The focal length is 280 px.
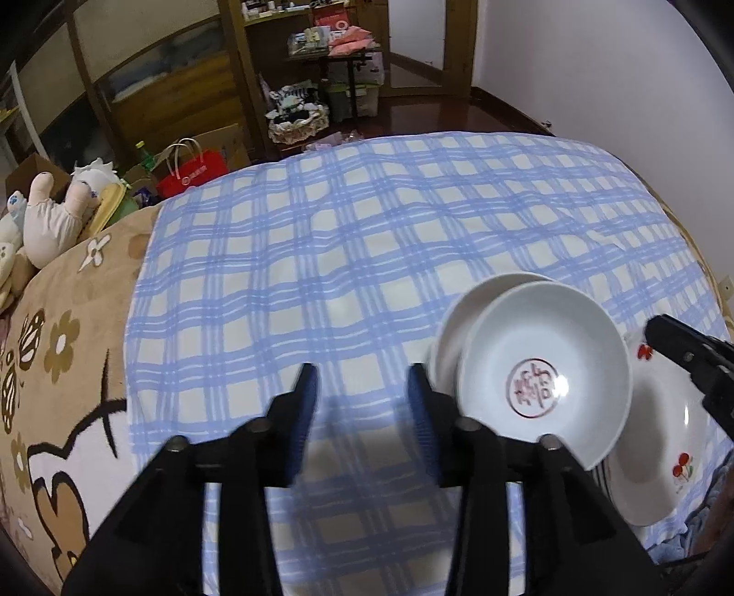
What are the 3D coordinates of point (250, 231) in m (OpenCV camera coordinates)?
(-0.129, -0.076, 0.296)

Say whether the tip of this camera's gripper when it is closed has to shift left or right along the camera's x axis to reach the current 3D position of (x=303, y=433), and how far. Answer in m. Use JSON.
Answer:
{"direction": "left", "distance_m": 0.020}

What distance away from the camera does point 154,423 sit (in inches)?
6.83

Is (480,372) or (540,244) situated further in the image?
(540,244)

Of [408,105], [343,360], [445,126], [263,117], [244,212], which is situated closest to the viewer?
[343,360]

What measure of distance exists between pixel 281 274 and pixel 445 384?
0.179 metres

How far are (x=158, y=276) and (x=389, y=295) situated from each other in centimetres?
25.7

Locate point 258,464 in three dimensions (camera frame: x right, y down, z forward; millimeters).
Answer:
(-27, 43, 61)

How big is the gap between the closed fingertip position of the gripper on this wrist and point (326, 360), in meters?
0.083

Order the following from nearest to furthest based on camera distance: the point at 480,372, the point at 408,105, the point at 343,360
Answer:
the point at 480,372 → the point at 343,360 → the point at 408,105

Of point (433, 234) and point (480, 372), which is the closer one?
point (480, 372)

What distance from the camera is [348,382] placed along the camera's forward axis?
7.78 inches

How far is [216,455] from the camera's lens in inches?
2.56

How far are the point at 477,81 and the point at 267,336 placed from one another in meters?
2.326

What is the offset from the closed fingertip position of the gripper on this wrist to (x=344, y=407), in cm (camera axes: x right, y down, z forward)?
(-1.3, 4.1, 5.7)

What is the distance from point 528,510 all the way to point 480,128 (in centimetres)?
182.4

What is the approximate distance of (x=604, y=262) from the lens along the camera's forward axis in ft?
0.722

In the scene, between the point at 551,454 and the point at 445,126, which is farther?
the point at 445,126

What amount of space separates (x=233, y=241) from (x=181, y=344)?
0.129 metres

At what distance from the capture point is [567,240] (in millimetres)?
238

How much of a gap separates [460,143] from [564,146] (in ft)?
0.745

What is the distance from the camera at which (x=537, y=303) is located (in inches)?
5.98

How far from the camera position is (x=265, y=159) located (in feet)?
3.753

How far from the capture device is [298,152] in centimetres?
104.0

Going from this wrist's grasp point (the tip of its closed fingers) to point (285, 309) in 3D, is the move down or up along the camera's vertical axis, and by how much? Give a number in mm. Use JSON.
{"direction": "up", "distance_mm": 25}

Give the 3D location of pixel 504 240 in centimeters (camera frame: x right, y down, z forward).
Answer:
(13.9, -5.7, 25.0)

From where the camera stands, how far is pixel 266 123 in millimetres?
1013
